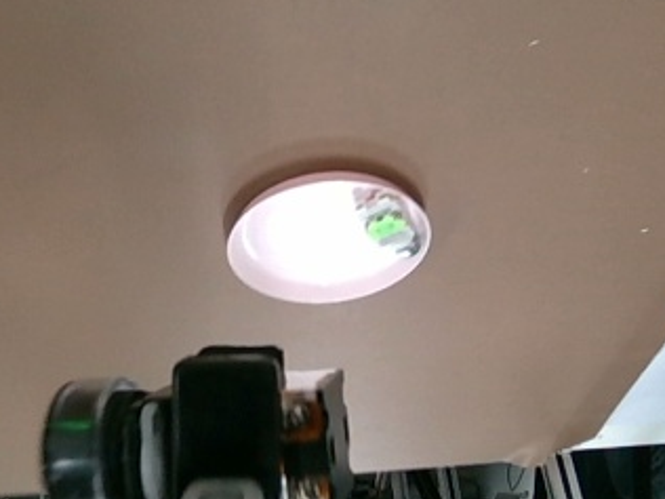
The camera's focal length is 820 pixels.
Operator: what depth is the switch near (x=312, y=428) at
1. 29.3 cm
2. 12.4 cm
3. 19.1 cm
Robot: 1
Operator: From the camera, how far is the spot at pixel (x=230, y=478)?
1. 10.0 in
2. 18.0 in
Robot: 1
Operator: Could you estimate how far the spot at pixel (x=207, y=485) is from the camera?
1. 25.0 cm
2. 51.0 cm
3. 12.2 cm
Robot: 1
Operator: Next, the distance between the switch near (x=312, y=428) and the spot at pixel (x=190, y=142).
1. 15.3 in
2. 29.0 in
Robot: 1
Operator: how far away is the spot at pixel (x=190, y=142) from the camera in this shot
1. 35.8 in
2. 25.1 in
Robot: 2
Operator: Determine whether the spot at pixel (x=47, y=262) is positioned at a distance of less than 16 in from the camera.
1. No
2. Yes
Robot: 1
